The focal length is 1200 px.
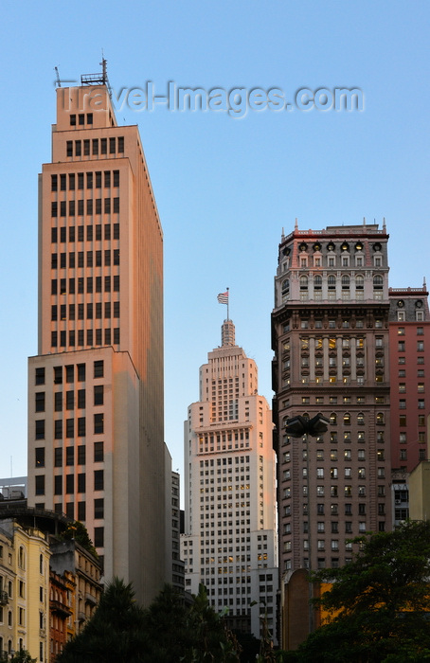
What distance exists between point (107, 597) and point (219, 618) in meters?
10.5

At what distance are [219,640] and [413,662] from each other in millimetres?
16512

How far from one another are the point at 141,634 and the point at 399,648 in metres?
23.7

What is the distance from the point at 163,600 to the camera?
7106cm

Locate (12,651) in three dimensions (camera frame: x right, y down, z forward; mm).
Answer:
(-13463, 21282, 79750)

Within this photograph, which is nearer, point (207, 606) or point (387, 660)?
point (207, 606)

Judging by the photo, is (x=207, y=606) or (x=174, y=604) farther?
(x=174, y=604)

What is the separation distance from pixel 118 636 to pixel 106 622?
2.17 metres

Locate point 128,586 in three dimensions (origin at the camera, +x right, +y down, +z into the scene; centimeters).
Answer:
(-477, 1404, 6588)

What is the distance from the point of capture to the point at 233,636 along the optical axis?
61188 millimetres

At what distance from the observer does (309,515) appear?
6194 cm

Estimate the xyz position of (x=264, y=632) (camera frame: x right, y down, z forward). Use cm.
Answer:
(183, 1105, 4403)

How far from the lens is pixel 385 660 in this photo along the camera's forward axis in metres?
77.6

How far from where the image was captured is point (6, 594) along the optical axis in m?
78.7

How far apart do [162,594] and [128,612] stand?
264 inches

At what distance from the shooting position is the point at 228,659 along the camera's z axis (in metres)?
50.0

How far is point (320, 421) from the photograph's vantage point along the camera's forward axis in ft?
198

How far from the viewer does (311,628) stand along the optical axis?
208ft

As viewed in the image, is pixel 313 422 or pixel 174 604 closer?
pixel 313 422

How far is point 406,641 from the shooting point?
79.7 m

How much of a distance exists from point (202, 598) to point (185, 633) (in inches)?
487
